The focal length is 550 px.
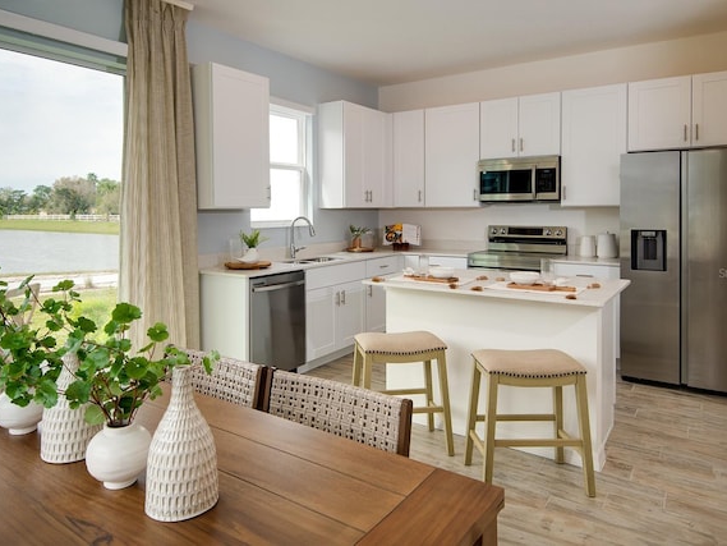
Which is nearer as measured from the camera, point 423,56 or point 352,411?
point 352,411

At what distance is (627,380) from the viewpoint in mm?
4159

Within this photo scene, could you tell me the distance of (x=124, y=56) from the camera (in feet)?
11.2

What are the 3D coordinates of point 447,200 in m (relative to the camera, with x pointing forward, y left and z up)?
(5.39, -0.82, 0.71)

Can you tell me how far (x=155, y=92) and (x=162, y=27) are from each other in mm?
457

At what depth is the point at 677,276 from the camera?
12.9ft

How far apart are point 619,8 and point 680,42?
1.07 m

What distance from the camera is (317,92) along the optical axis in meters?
5.19

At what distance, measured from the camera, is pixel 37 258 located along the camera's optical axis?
320cm

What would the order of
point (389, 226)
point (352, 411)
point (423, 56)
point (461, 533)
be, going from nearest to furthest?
point (461, 533)
point (352, 411)
point (423, 56)
point (389, 226)

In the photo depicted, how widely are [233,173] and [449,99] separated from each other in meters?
2.68

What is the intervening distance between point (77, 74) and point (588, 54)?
407 cm

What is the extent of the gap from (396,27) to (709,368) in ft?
10.9

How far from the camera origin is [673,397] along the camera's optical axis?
3.81 m

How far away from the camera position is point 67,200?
3.32 m

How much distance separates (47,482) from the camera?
1.05 meters

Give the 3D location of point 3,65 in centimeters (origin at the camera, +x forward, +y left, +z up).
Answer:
(296, 194, 111)

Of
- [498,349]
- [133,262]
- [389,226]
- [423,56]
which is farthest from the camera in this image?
[389,226]

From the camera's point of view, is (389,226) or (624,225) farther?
(389,226)

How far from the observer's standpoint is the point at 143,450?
1032 mm

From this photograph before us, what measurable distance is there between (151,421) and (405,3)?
3256 millimetres

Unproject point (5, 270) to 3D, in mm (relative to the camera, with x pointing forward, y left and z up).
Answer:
(3065, 1992, 14)

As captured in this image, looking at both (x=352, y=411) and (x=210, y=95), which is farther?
(x=210, y=95)
